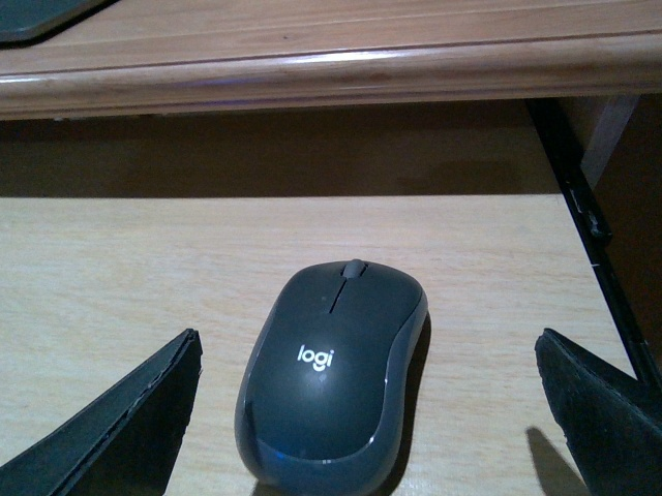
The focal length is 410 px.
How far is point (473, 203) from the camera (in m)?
0.22
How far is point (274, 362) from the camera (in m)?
0.13
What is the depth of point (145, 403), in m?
0.07
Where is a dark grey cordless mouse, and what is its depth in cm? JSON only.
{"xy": [333, 372], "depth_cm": 12.3}
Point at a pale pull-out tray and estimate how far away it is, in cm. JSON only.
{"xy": [124, 270], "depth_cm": 21.9}
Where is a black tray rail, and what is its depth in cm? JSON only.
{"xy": [590, 227], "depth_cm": 19.2}
